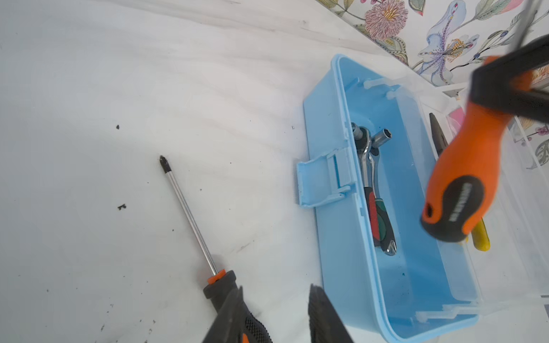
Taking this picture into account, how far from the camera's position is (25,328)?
140 mm

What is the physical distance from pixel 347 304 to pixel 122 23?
0.32 m

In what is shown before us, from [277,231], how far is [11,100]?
0.732 ft

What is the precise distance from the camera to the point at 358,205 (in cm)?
20.3

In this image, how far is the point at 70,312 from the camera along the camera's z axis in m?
0.15

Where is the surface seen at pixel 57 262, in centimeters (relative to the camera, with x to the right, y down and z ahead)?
(-13.7, 5.3, 15.4)

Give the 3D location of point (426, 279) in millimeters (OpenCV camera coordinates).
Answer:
(181, 120, 283)

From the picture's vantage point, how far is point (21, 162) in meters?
0.16

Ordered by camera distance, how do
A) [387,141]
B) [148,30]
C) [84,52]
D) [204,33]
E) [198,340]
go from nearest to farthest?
[198,340], [84,52], [148,30], [204,33], [387,141]

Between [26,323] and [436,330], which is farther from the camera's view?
[436,330]

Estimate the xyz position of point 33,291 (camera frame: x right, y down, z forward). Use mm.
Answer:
(-143, 66, 146)

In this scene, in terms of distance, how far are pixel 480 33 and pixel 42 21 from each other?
0.73m

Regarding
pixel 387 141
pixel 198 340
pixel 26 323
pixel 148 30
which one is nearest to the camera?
pixel 26 323

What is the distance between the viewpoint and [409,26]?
1.659 ft

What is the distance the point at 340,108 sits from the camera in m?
0.24

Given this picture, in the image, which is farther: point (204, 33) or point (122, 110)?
point (204, 33)

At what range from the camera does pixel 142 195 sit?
0.623ft

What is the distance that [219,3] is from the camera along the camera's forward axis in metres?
0.30

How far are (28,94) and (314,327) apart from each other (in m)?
0.24

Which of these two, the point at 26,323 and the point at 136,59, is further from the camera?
the point at 136,59

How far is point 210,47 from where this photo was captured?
273 millimetres

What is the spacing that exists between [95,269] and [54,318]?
0.03 m

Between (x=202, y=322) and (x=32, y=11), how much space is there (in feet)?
0.88
